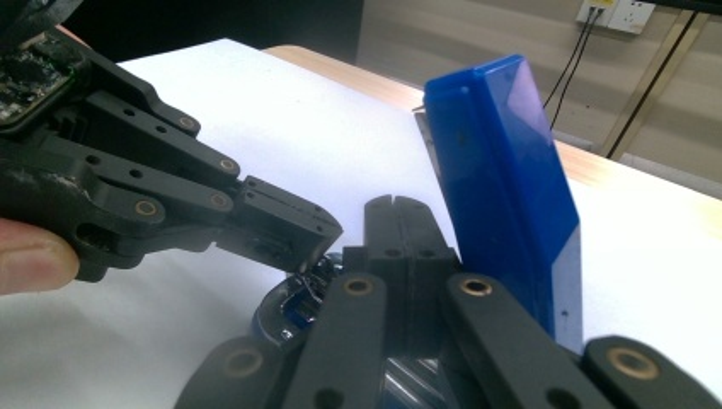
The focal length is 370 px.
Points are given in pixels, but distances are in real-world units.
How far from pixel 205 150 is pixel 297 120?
18.2cm

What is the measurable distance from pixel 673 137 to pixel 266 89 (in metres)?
1.284

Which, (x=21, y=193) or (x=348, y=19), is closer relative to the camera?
(x=21, y=193)

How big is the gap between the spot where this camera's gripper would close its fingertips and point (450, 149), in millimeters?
39

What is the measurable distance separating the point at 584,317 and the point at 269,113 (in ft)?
0.849

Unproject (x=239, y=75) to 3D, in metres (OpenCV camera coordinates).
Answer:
(-0.119, -0.126, 0.363)

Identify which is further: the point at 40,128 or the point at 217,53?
the point at 217,53

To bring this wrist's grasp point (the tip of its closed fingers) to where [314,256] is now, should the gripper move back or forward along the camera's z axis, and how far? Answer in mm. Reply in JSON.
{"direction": "forward", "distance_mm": 24}

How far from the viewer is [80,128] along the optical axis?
0.113 meters

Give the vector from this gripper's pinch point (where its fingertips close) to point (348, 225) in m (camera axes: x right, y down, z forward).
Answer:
(-0.016, 0.006, 0.099)

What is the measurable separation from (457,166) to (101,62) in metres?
0.120

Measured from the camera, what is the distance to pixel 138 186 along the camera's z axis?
9.9 cm

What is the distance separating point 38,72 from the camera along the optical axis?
101 mm

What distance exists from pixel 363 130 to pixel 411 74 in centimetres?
124.2

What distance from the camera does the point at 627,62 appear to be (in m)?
1.071

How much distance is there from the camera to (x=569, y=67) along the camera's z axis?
1.137m

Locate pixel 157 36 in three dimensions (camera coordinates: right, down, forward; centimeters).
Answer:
(-37.4, -30.9, 67.8)

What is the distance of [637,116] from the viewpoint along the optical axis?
1.131 metres

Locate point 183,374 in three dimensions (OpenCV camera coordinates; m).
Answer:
(-0.068, 0.065, 0.140)

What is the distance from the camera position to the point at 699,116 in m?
1.048

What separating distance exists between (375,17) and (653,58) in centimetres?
90.7

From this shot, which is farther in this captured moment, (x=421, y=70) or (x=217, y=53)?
(x=421, y=70)

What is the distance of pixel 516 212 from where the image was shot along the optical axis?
7.3 cm

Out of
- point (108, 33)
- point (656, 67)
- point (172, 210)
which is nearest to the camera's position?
point (172, 210)

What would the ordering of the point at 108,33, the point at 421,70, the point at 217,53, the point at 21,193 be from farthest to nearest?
the point at 421,70, the point at 108,33, the point at 217,53, the point at 21,193

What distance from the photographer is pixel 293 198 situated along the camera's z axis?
0.136 meters

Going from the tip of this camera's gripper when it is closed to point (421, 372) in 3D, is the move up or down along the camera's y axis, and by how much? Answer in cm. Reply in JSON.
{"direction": "down", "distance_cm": 4.7}
